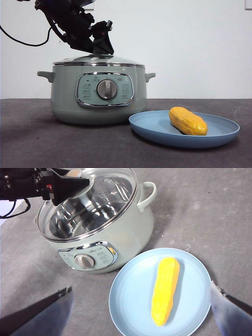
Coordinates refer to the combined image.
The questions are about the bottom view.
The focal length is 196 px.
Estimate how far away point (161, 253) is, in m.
0.432
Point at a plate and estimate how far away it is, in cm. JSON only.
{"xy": [131, 311], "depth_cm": 38.4}
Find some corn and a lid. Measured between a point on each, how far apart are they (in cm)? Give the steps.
Corn: pixel (166, 289), depth ≈ 35.4 cm
Lid: pixel (100, 198), depth ≈ 53.6 cm
Offset in the image plane ≈ 26.6 cm
Depth offset = 53.6 − 35.4 = 18.2 cm
Straight-line distance = √(offset in the image plane² + depth offset²) = √(26.6² + 18.2²) = 32.2 cm
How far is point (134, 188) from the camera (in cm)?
40.2
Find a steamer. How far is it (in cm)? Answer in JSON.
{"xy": [127, 233], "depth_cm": 39.6}
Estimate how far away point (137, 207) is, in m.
0.398
